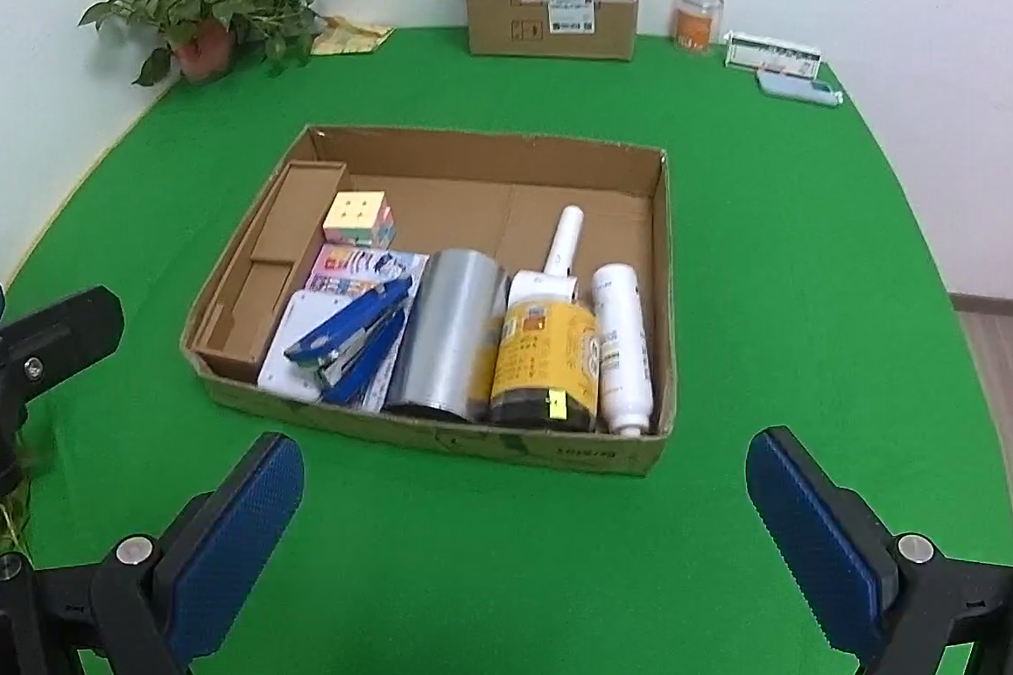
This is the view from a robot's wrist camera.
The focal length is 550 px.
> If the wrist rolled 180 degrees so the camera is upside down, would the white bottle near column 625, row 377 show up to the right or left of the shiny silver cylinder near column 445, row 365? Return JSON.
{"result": "left"}
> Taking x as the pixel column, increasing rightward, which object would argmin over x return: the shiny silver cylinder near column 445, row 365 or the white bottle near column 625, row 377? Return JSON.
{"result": "the shiny silver cylinder"}
